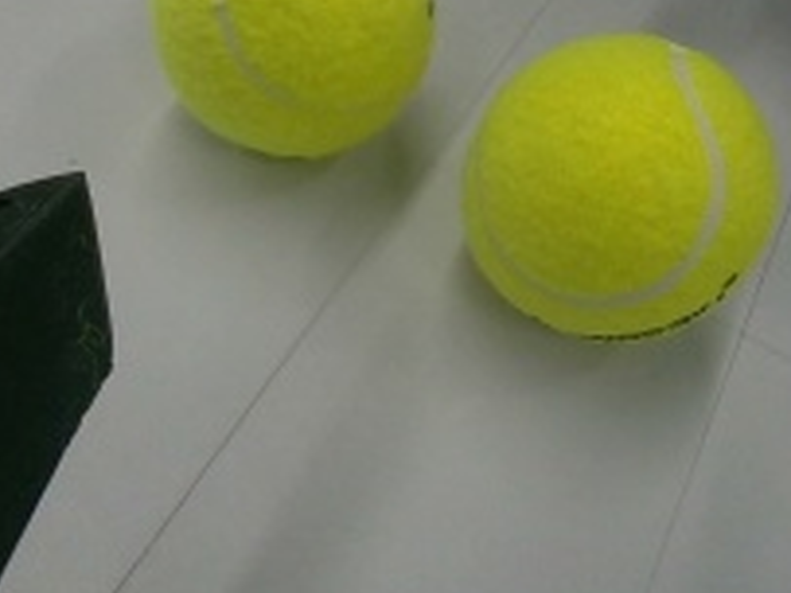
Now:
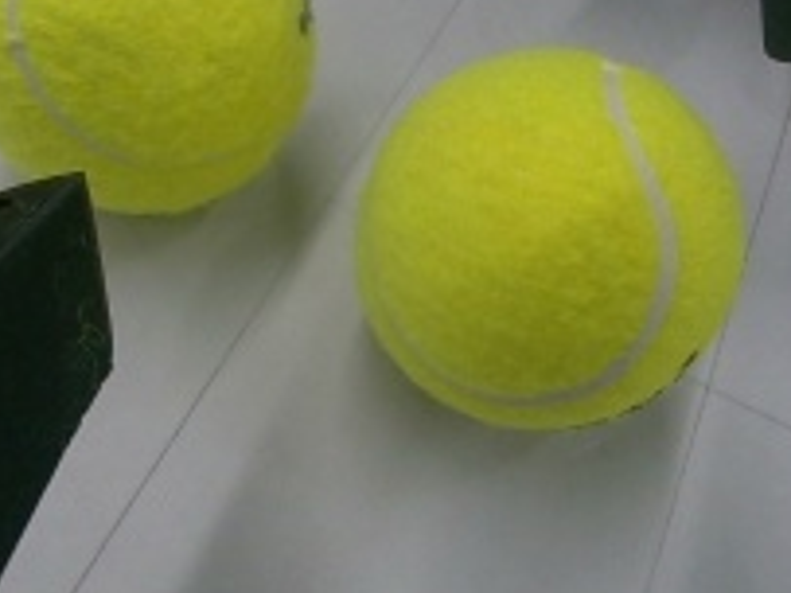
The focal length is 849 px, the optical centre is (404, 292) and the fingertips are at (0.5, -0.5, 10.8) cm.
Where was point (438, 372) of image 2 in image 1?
[530, 275]
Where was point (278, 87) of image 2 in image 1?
[410, 55]
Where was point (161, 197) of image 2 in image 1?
[311, 138]
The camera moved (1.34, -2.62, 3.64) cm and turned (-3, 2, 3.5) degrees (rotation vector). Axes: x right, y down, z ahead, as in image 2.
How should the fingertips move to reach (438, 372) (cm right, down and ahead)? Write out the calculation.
Same point in image 1: (530, 275)
Lens distortion: small
Without the rotation = (530, 275) rotated by (3, -2, -3.5) degrees = (498, 224)
Parallax in y = 224 - 372 = -148 px
Pixels from centre = 224 - 292 = -68 px
Depth = (focal length * move down - pixels from centre * move ahead) / parallax = (849 * (-2.62) - (-68) * 3.64) / (-148) = (-2224.38 - (-247.52)) / (-148) = -1976.86 / (-148) = 13.4 cm
Right of the camera = (x - centre x) * depth / focal length = (438 - 404) * 13.4 / 849 = 0.5 cm
Down from the camera = (y - centre y) * depth / focal length = (372 - 292) * 13.4 / 849 = 1.3 cm
From the fingertips = (right, down, depth) - fingertips = (0.5, 1.3, 13.4) - (0.5, -0.5, 10.8) = (0.0, 1.8, 2.6) cm
Between the fingers? no
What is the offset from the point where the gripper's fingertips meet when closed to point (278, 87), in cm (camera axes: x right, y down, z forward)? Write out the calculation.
Same point in image 1: (410, 55)
Lens distortion: small
Without the rotation = (410, 55) rotated by (3, -2, -3.5) degrees = (364, 7)
Parallax in x = 364 - 278 = 86 px
Pixels from centre = 364 - 404 = -40 px
Depth = (focal length * move right - pixels from centre * move ahead) / parallax = (849 * 1.34 - (-40) * 3.64) / 86 = (1137.66 - (-145.6)) / 86 = 1283.26 / 86 = 14.9 cm
Right of the camera = (x - centre x) * depth / focal length = (278 - 404) * 14.9 / 849 = -2.2 cm
Down from the camera = (y - centre y) * depth / focal length = (87 - 292) * 14.9 / 849 = -3.6 cm
From the fingertips = (right, down, depth) - fingertips = (-2.2, -3.6, 14.9) - (0.5, -0.5, 10.8) = (-2.7, -3.1, 4.1) cm
Between the fingers? no
